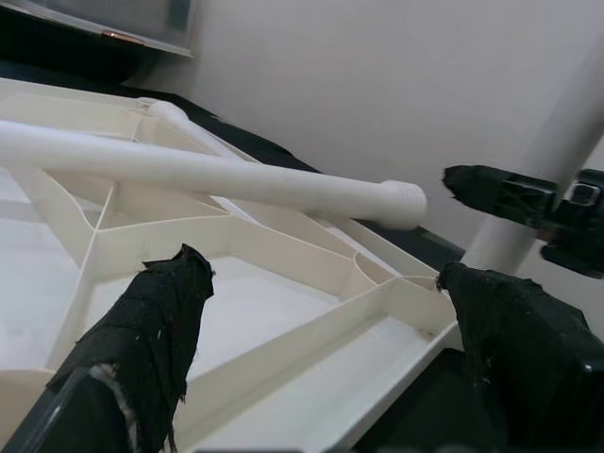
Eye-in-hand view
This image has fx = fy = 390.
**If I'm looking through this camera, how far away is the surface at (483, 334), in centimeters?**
8.4 cm

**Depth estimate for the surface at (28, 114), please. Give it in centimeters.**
38.9 cm

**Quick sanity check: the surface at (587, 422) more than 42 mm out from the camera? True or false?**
true

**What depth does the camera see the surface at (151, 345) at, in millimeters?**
66 mm

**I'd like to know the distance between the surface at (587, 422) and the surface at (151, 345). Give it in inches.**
2.9 in

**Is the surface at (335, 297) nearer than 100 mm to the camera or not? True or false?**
false

